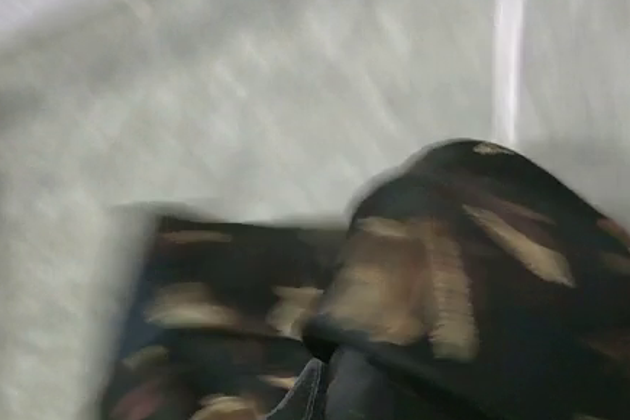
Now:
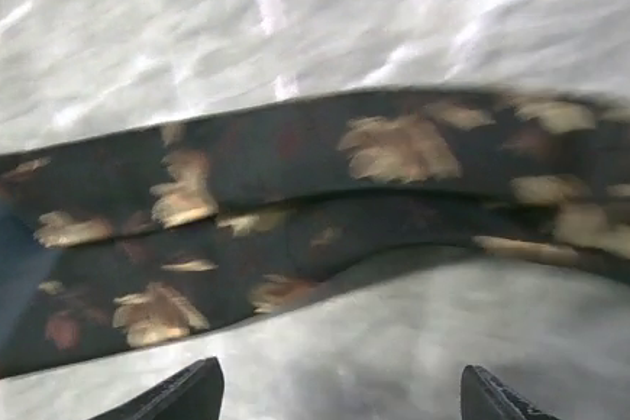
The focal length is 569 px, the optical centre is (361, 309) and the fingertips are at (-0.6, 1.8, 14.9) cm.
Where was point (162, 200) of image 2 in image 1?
[280, 305]
